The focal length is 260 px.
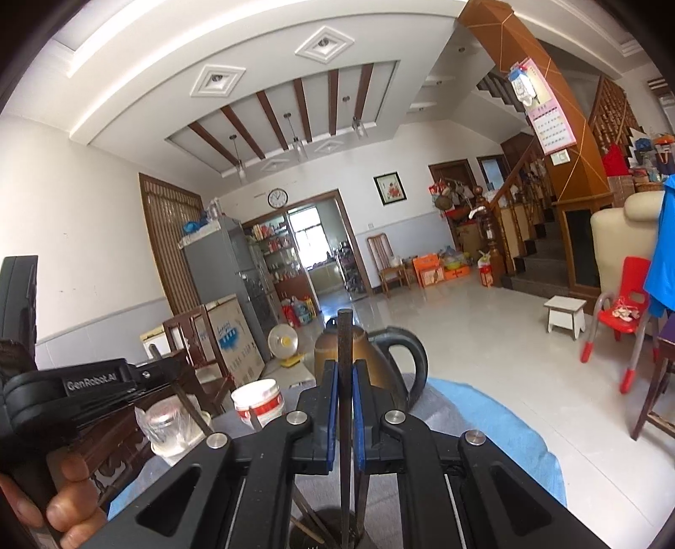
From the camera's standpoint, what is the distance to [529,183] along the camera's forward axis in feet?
8.01

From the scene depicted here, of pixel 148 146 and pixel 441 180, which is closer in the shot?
pixel 148 146

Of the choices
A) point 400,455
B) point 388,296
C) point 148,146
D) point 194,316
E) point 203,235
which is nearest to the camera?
point 400,455

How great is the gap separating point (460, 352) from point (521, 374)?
57.1 cm

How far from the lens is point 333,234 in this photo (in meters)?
4.82

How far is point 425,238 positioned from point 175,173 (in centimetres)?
420.3

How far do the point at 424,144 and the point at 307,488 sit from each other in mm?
5291

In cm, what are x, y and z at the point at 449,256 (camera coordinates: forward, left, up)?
(411.7, -188.4, 33.3)

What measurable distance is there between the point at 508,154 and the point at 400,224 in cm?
308.7

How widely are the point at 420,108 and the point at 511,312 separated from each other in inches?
145.81

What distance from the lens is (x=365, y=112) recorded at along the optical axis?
3.28 m

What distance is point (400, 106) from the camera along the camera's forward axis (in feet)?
10.30

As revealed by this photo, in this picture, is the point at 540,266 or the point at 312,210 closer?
the point at 540,266

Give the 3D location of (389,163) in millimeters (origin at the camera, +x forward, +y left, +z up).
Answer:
(4444, -948, 2062)

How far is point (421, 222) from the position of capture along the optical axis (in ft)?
14.88

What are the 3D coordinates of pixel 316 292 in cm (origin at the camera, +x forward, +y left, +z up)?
(499.7, 41.1, -34.9)

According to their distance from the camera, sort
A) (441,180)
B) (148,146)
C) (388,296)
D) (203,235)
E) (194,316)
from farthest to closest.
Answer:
(441,180) > (388,296) > (203,235) > (148,146) > (194,316)

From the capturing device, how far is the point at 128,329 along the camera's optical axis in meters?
1.52

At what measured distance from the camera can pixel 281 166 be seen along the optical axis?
4.22 metres

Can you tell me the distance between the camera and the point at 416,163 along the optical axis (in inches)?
174.85

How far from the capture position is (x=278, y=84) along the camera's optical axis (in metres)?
1.97

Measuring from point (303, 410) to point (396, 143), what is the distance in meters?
5.13

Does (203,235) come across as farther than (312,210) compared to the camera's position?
No
